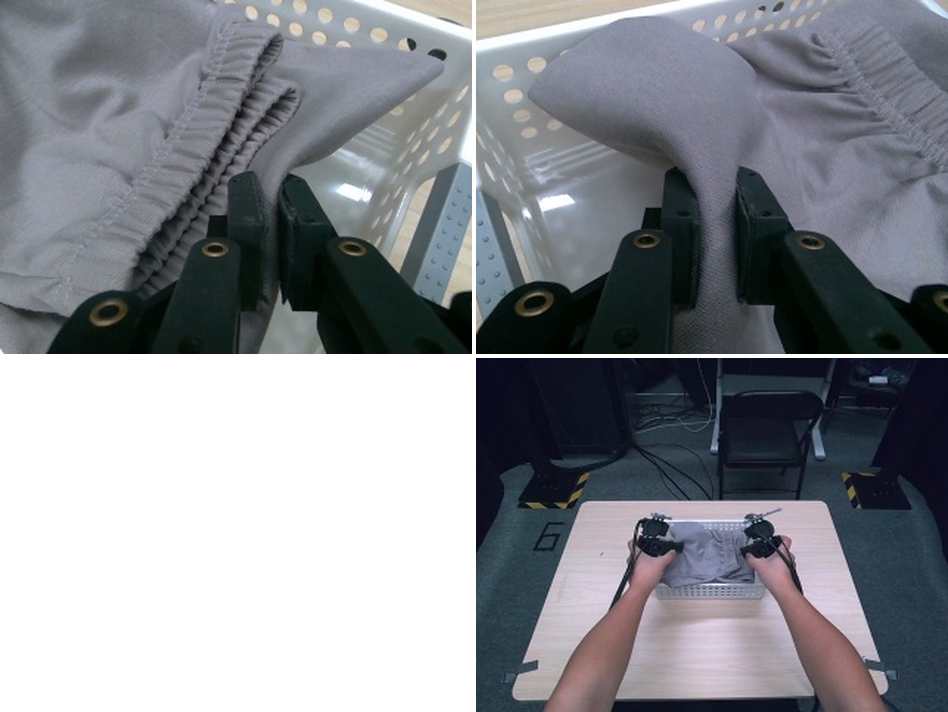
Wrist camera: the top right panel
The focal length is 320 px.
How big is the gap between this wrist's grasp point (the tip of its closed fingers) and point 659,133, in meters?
0.037

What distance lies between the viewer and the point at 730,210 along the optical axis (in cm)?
8.7

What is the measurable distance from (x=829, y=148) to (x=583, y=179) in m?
0.145

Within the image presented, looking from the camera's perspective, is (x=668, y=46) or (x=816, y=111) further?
(x=816, y=111)

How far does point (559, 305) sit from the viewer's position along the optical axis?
0.055 meters

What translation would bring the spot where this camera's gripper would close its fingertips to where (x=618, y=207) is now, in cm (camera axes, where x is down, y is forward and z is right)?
(1.1, 8.1, -5.8)

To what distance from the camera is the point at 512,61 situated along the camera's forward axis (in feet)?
0.437

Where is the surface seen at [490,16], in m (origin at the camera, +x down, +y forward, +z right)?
(-0.123, 0.229, -0.170)

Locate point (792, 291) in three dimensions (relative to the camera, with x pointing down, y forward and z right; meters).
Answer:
(0.024, 0.069, 0.017)

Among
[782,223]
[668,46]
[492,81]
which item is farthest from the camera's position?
[492,81]

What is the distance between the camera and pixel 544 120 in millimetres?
172

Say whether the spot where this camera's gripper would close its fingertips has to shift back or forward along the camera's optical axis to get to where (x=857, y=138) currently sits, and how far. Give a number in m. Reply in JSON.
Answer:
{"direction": "forward", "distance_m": 0.062}

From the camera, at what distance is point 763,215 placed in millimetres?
77

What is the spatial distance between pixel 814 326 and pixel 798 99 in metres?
0.144

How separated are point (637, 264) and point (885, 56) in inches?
6.99

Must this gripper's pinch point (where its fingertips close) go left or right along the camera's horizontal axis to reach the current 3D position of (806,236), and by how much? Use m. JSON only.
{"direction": "right", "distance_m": 0.022}

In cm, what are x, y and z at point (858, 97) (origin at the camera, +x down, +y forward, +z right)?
(-4.2, 17.7, 7.7)

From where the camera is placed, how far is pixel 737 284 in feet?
0.268

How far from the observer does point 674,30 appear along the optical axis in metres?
0.104

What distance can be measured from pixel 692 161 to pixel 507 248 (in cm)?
6.9

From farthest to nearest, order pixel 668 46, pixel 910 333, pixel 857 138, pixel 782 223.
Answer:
pixel 857 138 → pixel 668 46 → pixel 782 223 → pixel 910 333

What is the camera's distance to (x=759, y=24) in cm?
21.3

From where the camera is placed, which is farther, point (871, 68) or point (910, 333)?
point (871, 68)

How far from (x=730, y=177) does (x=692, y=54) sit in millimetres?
42

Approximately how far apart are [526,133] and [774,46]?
0.148 metres

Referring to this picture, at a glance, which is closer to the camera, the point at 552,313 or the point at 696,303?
the point at 552,313

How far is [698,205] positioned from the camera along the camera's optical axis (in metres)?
0.083
